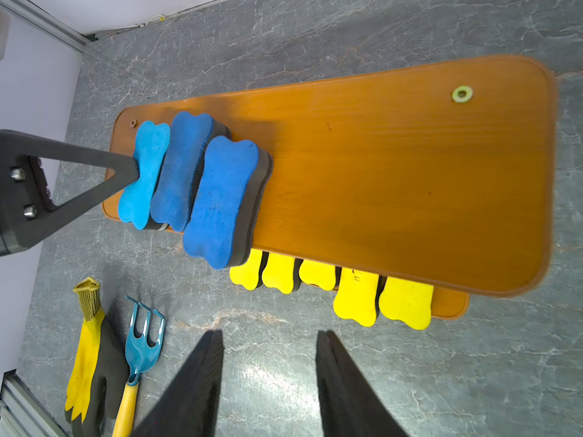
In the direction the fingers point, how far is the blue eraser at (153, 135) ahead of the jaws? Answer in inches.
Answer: roughly 4.6 in
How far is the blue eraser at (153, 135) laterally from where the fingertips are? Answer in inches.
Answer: left: 3.2 in
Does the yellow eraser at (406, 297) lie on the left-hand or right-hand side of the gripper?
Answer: right
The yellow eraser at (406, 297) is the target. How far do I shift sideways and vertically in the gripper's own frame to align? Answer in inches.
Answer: right: 4.6 in; down: 3.0 in
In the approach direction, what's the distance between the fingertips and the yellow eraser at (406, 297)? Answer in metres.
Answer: roughly 0.098 m
